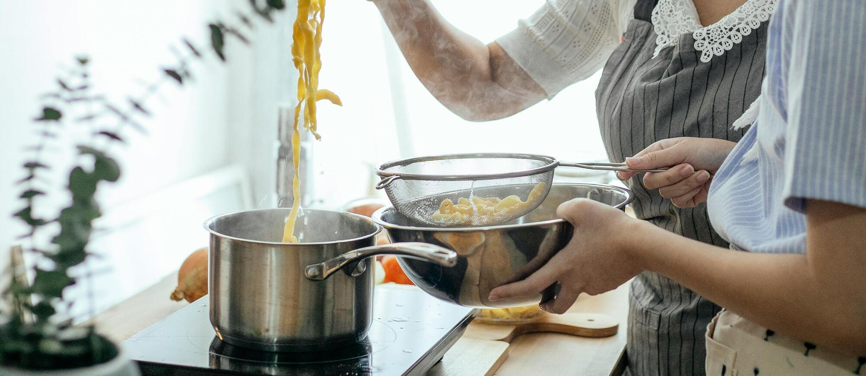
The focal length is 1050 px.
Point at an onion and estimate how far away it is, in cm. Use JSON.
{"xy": [192, 277], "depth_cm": 125.6}
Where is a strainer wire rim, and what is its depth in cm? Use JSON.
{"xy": [469, 176], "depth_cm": 108.7}
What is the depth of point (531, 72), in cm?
144.4
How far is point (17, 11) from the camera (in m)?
1.597
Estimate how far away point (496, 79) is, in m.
1.471
